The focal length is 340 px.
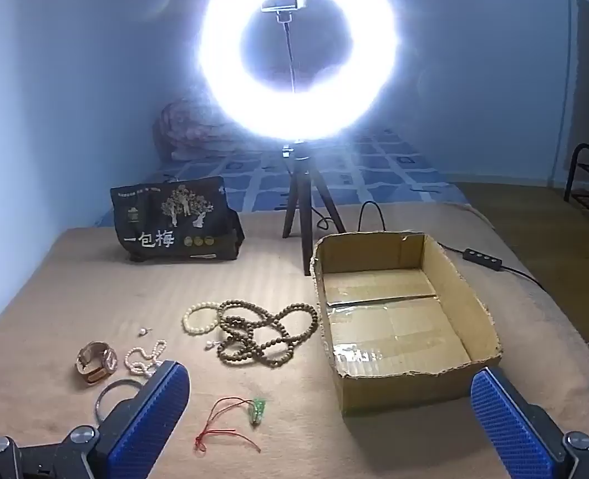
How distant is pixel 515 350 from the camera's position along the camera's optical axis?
339mm

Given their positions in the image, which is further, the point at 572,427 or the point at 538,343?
the point at 538,343

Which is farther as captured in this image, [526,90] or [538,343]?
[526,90]

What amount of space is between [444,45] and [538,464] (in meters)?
1.932

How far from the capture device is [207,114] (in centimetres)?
120.7

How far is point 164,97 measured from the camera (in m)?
1.304

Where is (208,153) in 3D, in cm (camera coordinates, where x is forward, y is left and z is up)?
(127.6, 33.8, 33.6)

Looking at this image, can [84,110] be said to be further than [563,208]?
No

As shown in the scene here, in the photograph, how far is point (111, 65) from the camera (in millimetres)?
871

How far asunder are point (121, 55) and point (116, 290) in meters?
0.856

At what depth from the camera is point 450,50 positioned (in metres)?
1.483

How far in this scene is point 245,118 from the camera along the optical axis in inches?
19.05

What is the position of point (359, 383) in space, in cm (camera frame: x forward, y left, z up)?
(26.8, -5.4, -12.2)

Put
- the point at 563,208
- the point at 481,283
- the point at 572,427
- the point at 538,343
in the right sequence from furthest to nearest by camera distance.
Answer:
1. the point at 563,208
2. the point at 481,283
3. the point at 538,343
4. the point at 572,427

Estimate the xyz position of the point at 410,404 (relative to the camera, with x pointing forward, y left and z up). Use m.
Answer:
(0.296, -0.113, -0.163)

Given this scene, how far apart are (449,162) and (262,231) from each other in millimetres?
1535

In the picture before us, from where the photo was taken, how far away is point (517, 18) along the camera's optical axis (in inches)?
51.47

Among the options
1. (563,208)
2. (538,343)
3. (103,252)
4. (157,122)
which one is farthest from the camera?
(563,208)

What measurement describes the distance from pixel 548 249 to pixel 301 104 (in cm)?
126.7

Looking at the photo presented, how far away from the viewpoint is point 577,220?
1.345m

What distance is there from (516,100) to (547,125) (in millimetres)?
286

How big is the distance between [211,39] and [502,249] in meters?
0.608

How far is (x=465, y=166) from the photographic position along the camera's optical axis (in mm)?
1799
